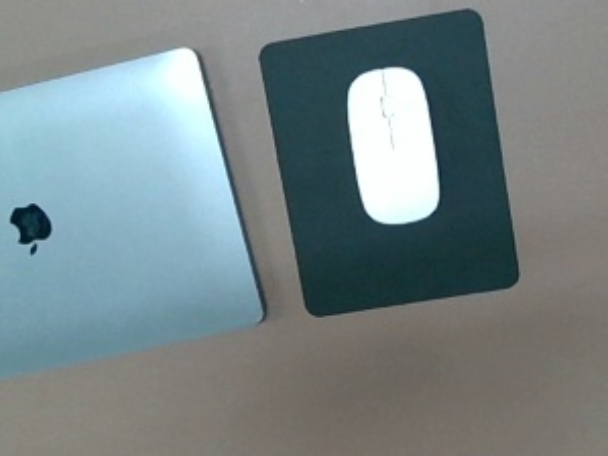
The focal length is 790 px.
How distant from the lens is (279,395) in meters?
0.621

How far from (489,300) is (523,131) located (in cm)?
12.9

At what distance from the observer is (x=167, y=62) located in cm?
57.1

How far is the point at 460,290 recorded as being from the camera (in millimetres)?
586

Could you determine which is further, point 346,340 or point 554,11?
point 346,340

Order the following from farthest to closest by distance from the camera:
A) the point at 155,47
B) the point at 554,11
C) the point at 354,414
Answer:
the point at 354,414, the point at 155,47, the point at 554,11

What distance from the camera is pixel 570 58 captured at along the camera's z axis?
544 mm

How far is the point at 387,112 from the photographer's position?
1.858ft

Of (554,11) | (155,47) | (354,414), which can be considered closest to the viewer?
(554,11)

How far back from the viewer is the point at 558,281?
577mm

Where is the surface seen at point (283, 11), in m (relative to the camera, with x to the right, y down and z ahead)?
(-0.014, -0.156, 0.562)

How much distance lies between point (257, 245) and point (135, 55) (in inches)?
6.50

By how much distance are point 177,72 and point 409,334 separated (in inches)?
10.20

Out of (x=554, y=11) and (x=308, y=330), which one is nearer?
(x=554, y=11)

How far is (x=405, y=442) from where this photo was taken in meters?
0.617

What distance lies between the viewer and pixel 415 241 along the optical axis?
0.583 m

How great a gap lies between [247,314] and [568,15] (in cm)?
32.0

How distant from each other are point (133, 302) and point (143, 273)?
0.94 inches

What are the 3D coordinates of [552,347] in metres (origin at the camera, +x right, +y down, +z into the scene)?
(0.188, 0.090, 0.588)

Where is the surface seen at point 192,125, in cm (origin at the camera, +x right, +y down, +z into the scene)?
(-8.0, -7.5, 57.7)

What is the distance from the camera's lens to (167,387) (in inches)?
24.85

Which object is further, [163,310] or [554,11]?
[163,310]

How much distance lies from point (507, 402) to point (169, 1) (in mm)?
391
